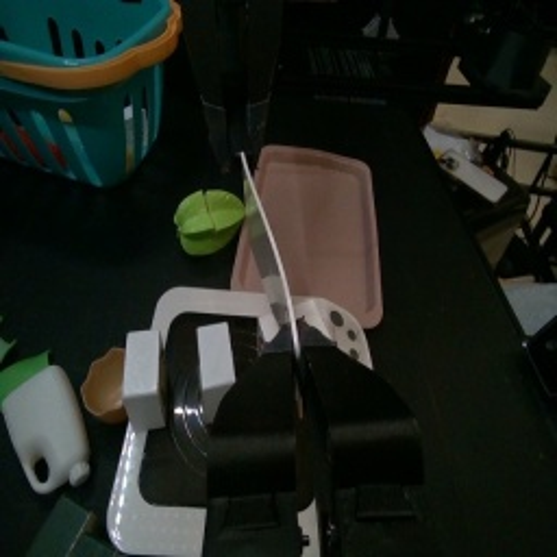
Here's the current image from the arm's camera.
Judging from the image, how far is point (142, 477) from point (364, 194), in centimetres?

I get 34.1 cm.

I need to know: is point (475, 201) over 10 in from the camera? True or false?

true

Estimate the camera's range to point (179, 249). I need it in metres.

Estimated at 0.364 m.

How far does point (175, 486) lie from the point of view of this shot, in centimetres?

Roughly 21.4 cm from the viewpoint.

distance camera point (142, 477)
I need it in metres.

Close to 0.215 m.

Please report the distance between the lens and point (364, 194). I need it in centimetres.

It's 43.3 cm away.

